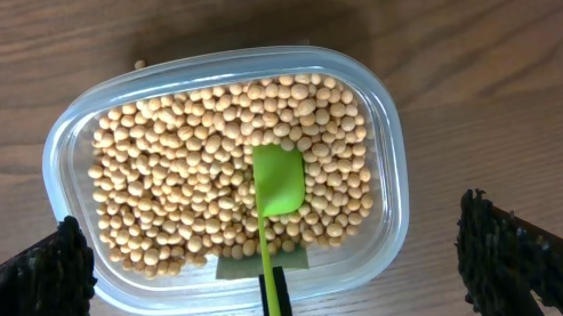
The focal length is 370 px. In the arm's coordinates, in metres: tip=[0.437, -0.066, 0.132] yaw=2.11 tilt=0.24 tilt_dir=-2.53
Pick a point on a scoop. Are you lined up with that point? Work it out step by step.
Scoop: at (278, 163)
Where the gripper would land: (264, 153)
Gap right in the picture: about 0.006 m
Gap up in the picture: about -0.005 m
Picture right, in the arm's axes = (cos(yaw), sin(yaw)) = (cos(2.11), sin(2.11)) = (-0.513, 0.858)
Picture up, in the arm's axes = (-sin(yaw), cos(yaw)) = (-0.858, -0.513)
Move = gap right * picture right + gap up * picture up = 0.006 * (-0.513, 0.858) + (-0.005) * (-0.858, -0.513) = (0.001, 0.008) m
Goal = tip + move = (0.437, -0.066) + (0.001, 0.008) = (0.438, -0.058) m
Distance to move = sqrt(0.001^2 + 0.008^2) = 0.008 m
Lined up (within 0.02 m)? 0.008 < 0.02, so yes
